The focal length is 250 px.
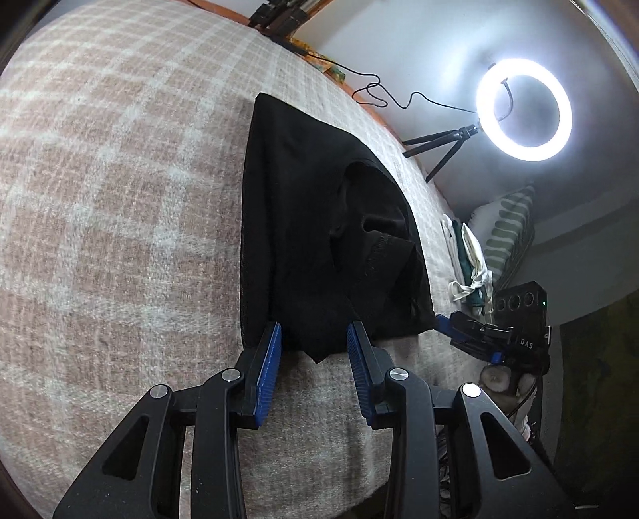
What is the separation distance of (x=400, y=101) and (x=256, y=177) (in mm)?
518

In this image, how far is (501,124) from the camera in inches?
14.91

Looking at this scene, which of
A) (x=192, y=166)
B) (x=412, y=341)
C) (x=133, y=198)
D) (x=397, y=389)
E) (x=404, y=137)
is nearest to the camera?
(x=397, y=389)

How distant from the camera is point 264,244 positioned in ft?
0.43

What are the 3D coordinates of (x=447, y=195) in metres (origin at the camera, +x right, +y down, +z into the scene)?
(0.518, -0.276, 0.834)

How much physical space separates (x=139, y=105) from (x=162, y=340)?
146mm

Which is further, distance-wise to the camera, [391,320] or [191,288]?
[391,320]

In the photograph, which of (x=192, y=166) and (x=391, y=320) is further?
(x=391, y=320)

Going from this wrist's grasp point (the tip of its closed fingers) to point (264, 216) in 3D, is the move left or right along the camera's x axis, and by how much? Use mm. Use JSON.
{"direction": "left", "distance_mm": 30}

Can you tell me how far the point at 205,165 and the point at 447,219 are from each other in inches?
21.62

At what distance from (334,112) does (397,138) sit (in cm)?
31.2

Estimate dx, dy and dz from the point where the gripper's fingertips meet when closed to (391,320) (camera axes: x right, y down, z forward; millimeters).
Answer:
(64, 12, 67)

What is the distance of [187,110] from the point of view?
129mm

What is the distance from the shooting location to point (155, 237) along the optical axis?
0.322 feet

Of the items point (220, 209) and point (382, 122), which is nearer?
point (220, 209)

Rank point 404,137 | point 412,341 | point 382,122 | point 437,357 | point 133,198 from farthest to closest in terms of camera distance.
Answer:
point 404,137
point 382,122
point 437,357
point 412,341
point 133,198

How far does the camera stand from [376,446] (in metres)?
0.15

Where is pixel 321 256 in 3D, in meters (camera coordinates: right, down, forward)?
(0.003, -0.005, 0.138)

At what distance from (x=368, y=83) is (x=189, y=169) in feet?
1.64

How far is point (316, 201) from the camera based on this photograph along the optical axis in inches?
5.87

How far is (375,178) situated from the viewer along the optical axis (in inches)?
7.54

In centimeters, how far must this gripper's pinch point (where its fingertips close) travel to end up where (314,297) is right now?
1.8

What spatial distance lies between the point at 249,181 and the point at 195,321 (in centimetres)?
9.1

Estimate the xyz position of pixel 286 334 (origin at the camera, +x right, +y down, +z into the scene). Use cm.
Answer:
(-1.5, 3.5, 12.1)

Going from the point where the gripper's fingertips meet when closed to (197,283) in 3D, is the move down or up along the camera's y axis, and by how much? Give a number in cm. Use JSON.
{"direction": "up", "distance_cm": 2.6}

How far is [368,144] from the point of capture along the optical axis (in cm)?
34.1

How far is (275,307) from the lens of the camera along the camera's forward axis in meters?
0.12
